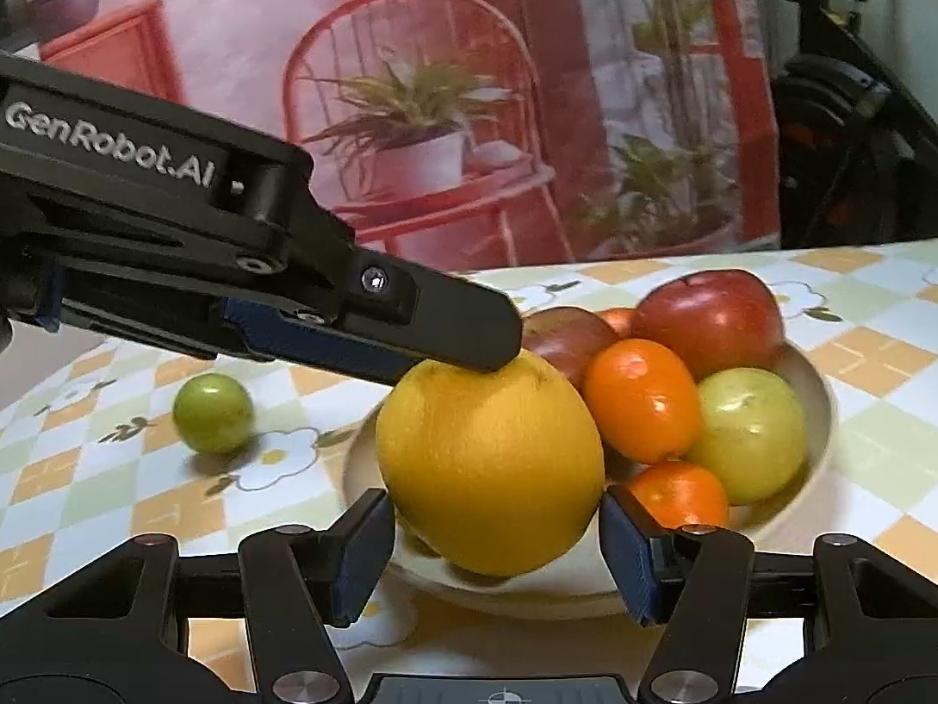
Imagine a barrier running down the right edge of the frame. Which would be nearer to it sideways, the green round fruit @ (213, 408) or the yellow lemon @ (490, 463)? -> the yellow lemon
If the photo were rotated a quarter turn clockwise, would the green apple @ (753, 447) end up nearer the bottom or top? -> bottom
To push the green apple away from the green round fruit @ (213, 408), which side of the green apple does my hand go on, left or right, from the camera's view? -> left
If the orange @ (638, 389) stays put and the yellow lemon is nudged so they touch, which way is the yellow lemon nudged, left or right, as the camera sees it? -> right
